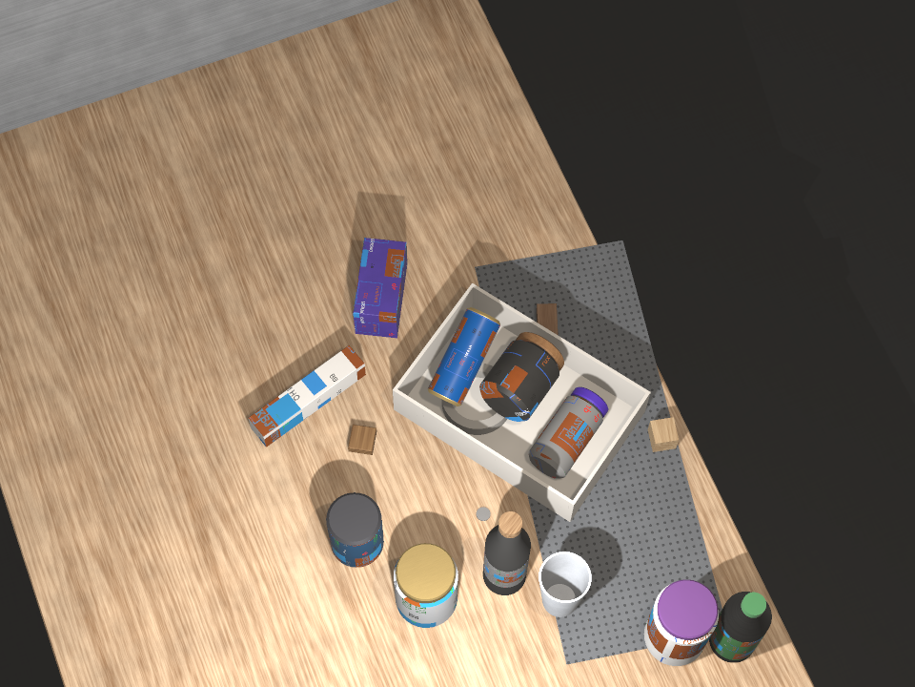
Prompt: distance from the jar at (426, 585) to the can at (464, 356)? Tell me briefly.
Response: I get 0.34 meters.

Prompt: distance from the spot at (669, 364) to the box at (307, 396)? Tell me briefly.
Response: I get 0.95 meters.

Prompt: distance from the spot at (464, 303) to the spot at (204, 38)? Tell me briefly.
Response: I get 0.59 meters.

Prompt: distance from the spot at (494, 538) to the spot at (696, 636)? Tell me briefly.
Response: I get 0.29 meters.

